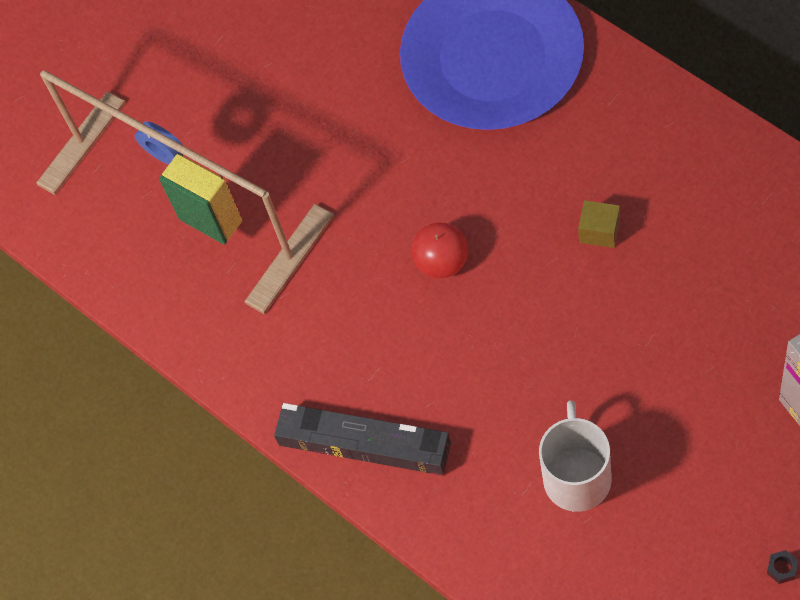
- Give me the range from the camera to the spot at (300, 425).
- ~2.40 m.
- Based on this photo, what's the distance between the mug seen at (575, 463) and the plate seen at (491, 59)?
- ~0.58 m.
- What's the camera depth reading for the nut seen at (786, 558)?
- ~2.29 m.
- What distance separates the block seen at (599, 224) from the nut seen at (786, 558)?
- ~0.47 m.
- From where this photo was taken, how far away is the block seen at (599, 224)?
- ~2.46 m.
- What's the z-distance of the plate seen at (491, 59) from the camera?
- ~2.61 m.
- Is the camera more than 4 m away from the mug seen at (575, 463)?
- No.
